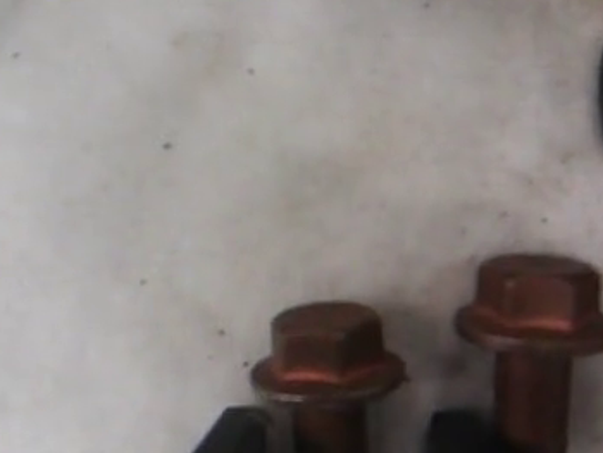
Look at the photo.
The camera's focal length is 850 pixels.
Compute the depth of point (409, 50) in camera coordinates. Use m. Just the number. 0.12
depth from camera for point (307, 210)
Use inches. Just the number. 5
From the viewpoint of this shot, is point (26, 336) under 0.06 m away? no
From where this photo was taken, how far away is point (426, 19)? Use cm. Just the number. 11
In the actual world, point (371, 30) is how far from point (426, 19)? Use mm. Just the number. 8
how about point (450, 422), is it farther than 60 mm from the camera yes
